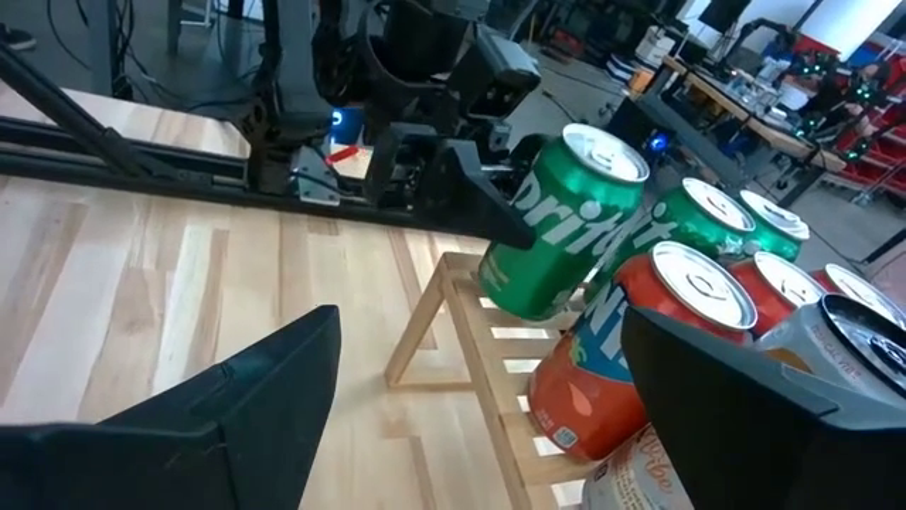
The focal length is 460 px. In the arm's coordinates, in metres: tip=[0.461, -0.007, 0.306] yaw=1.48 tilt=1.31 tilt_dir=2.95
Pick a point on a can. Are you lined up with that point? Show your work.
Can: at (559, 227)
Where the gripper would land if it went straight down: below the picture
Gap right in the picture ≈ 0.072 m
Gap up in the picture ≈ 0.141 m
Picture right, in the arm's axes = (cos(yaw), sin(yaw)) = (cos(1.48), sin(1.48)) = (0.091, 0.996)
Picture up, in the arm's axes = (-sin(yaw), cos(yaw)) = (-0.996, 0.091)
Move = gap right * picture right + gap up * picture up = 0.072 * (0.091, 0.996) + 0.141 * (-0.996, 0.091) = (-0.134, 0.085) m
Goal = tip + move = (0.461, -0.007) + (-0.134, 0.085) = (0.327, 0.078) m
Length of the move = sqrt((-0.134)^2 + 0.085^2) = 0.159 m
Lined up (within 0.02 m)? 0.159 >= 0.02, so no
